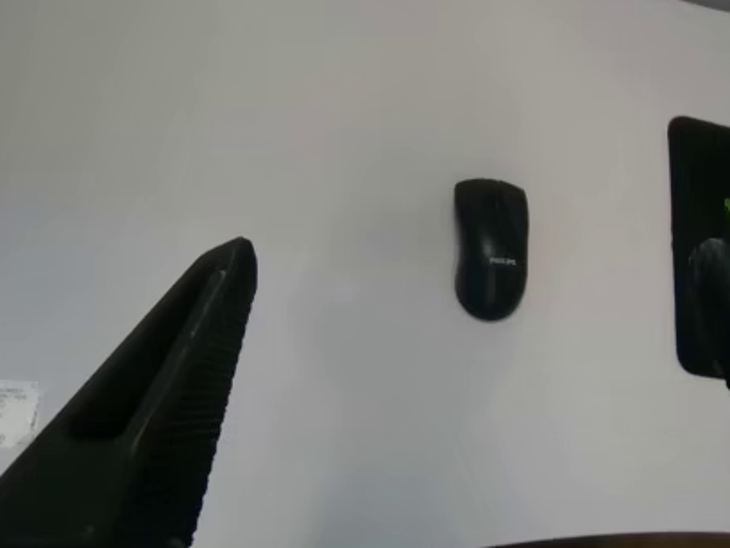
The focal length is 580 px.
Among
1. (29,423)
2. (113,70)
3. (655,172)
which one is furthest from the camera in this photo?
(655,172)

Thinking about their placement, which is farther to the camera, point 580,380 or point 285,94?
point 285,94

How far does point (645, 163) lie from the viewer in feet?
1.646

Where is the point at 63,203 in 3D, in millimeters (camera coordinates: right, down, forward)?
(-204, -48, 419)

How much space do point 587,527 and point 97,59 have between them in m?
0.500

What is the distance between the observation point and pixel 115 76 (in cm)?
45.4

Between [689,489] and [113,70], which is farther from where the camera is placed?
[113,70]

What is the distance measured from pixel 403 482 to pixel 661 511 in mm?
200

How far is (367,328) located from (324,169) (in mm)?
129

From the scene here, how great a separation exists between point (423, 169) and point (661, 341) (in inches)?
9.51

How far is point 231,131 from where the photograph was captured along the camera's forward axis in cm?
45.3

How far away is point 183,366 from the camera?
0.090 meters

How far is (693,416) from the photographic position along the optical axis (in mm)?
436

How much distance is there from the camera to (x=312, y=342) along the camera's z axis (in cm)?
41.2

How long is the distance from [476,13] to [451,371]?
33.1 cm

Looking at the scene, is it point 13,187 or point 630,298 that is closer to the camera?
point 13,187

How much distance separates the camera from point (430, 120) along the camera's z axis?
18.98 inches

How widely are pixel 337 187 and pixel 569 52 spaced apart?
0.268 metres

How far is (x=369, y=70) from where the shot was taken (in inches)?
19.22

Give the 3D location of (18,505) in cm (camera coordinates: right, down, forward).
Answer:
(-3.9, 2.7, 7.0)

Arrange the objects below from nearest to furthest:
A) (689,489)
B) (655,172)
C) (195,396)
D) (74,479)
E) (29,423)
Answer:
(74,479) → (195,396) → (29,423) → (689,489) → (655,172)

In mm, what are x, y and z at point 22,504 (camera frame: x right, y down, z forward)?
(-39, 26, 70)

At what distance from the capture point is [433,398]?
41.2 cm
